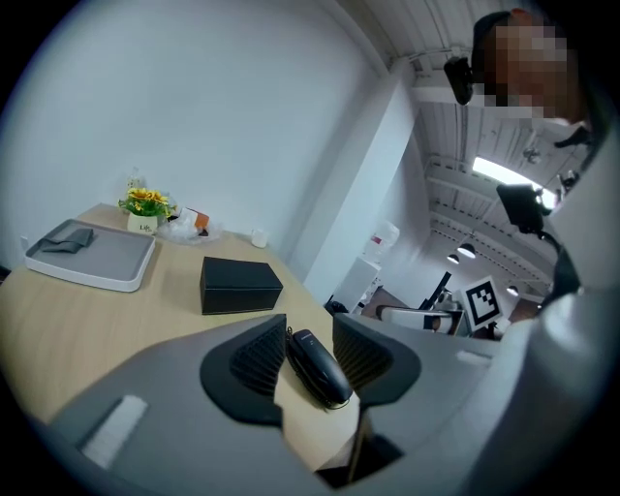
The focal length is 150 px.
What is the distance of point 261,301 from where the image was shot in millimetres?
381

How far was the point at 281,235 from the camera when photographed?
113.0 centimetres

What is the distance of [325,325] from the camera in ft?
1.52

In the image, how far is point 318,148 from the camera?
0.94 meters

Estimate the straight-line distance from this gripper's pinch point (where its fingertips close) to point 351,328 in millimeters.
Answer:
37

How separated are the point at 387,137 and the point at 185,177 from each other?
142.8cm

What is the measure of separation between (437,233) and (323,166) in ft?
17.53

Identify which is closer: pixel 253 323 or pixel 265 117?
pixel 253 323

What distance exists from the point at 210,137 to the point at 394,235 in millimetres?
1759

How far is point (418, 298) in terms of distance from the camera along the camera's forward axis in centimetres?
433.8

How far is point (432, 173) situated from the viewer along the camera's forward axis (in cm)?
215.0

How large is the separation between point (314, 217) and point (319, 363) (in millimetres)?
1042

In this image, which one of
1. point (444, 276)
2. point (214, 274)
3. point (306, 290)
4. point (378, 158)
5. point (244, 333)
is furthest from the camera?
point (444, 276)

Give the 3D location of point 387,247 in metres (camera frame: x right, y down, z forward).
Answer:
(0.843, 0.005, 1.509)

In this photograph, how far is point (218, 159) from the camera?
62.2cm

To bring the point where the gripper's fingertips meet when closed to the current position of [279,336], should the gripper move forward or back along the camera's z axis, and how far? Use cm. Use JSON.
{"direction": "back", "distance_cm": 2.2}

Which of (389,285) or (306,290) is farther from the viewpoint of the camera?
(389,285)

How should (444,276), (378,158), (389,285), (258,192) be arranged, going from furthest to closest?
(389,285), (444,276), (378,158), (258,192)

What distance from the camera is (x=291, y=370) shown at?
0.27 metres

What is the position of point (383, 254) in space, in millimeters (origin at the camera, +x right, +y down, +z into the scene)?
(822, 82, 1559)

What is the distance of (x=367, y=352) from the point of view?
0.205 ft

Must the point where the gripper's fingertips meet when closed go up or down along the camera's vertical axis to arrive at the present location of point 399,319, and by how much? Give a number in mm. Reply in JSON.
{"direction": "down", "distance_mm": 51}

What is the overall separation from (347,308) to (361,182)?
4.583 feet

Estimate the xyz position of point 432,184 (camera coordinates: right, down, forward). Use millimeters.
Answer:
(2993, -1541, 2816)

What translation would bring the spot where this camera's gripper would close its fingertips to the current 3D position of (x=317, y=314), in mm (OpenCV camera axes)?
(16, 194, 398)

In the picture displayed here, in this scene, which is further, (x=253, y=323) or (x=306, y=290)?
(x=306, y=290)

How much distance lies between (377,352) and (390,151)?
148.0cm
